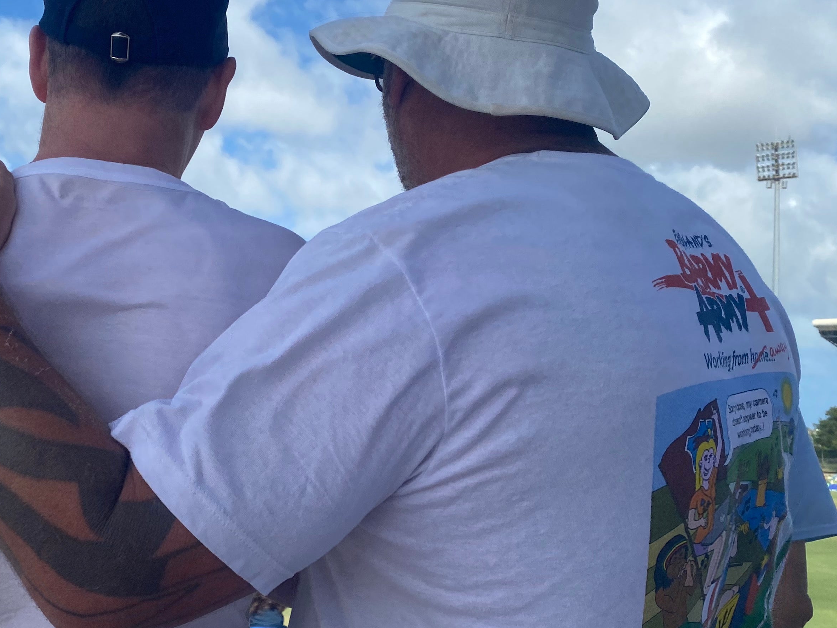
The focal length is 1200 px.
Q1. What is the depth value of the white bucket hat @ [494, 21]? Roughly is fine.
A1. Approx. 45 inches

